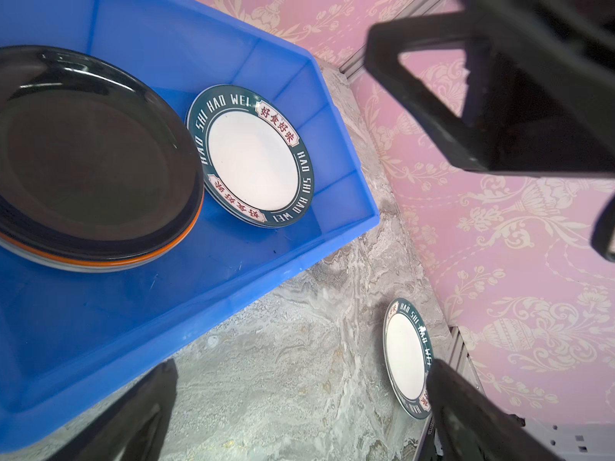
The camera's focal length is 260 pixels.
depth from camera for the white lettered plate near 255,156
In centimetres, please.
About 33 centimetres.

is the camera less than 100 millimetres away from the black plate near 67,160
Nope.

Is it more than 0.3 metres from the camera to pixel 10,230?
Nope.

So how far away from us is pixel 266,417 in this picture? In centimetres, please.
About 26 centimetres.

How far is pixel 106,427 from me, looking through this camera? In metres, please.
About 0.06 metres.

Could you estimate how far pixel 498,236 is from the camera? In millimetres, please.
About 622 millimetres.

